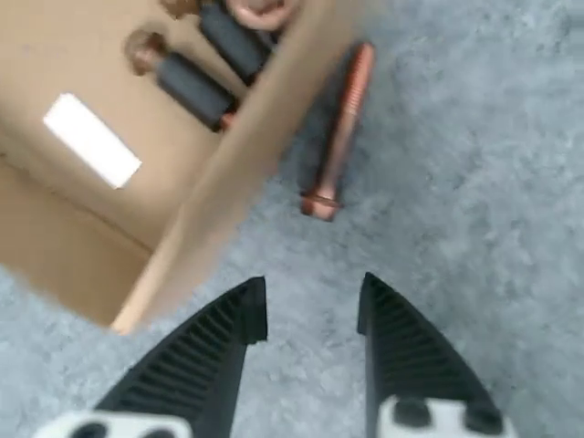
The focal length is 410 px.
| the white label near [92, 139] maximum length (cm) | 5.1 |
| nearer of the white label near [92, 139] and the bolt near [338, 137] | bolt |
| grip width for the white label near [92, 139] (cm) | 2.1 |
